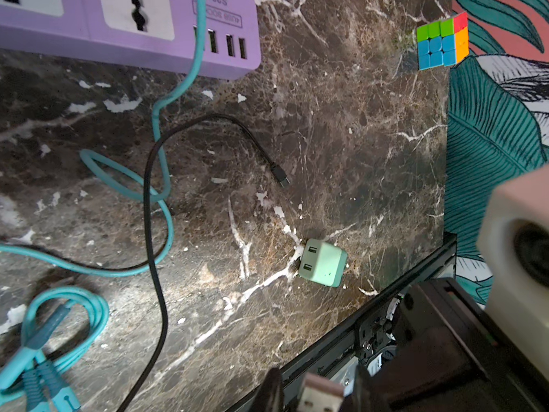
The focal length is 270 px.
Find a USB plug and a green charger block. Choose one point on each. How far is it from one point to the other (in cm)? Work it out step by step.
USB plug: pixel (319, 401), depth ≈ 8.4 cm
Green charger block: pixel (323, 265), depth ≈ 28.5 cm
Difference across the image ≈ 1.3 cm
Depth difference = 28.5 - 8.4 = 20.1 cm
Total distance = √(difference across the image² + depth difference²) = √(1.3² + 20.1²) = 20.1 cm
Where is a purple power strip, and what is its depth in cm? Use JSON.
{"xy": [101, 42], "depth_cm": 13.6}
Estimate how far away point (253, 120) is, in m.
0.24
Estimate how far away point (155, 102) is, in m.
0.18
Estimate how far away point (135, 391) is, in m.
0.19
